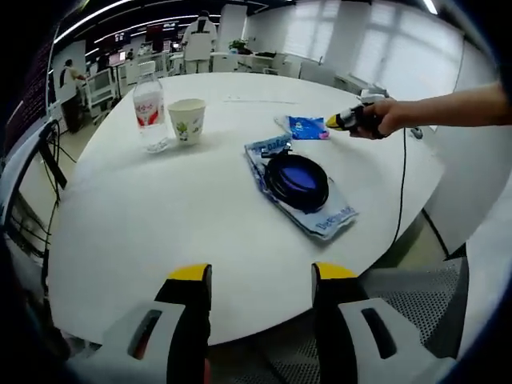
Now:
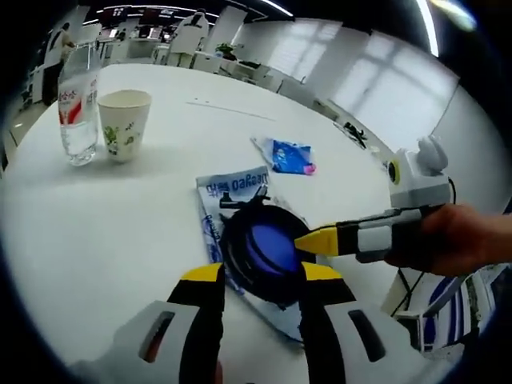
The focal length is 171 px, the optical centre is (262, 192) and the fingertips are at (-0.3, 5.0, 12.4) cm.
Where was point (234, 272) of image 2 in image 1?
[275, 193]
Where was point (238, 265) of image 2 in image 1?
[278, 188]
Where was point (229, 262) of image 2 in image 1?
[271, 187]
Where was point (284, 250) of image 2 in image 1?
[306, 177]
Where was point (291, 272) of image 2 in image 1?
[312, 189]
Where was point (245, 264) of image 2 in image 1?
[281, 187]
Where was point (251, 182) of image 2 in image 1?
[280, 144]
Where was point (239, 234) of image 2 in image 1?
[275, 171]
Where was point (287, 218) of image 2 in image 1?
[307, 162]
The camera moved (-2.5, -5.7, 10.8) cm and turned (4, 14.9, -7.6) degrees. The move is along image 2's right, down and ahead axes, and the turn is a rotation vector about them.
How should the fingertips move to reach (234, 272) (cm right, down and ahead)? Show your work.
In image 1: (275, 193)
Lens distortion: too large to triangulate
Depth by eye ≈ 13.8 cm
Right of the camera ≈ -2.4 cm
Down from the camera ≈ 7.1 cm
From the fingertips = (right, down, depth) - fingertips = (-2.4, 7.1, 13.8) - (-0.3, 5.0, 12.4) = (-2.1, 2.1, 1.4) cm
If I closed now, would that point be between the fingertips? no
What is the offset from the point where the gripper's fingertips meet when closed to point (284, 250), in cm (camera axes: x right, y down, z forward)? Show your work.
In image 1: (306, 177)
Lens distortion: small
With the camera's turn undone = (306, 177) rotated by (-4, -14.9, 7.6) degrees = (261, 192)
Disparity in y = 192 - 250 = -58 px
Pixels from centre = 192 - 192 = 0 px
Depth = (focal length * move down - pixels from centre * move ahead) / disparity = (171 * (-5.7) - 0 * 10.8) / (-58) = (-974.7 - 0) / (-58) = -974.7 / (-58) = 16.8 cm
Right of the camera ≈ 2.3 cm
Down from the camera ≈ 6.0 cm
From the fingertips = (right, down, depth) - fingertips = (2.3, 6.0, 16.8) - (-0.3, 5.0, 12.4) = (2.6, 1.0, 4.4) cm
If I closed now, would that point be between the fingertips? no
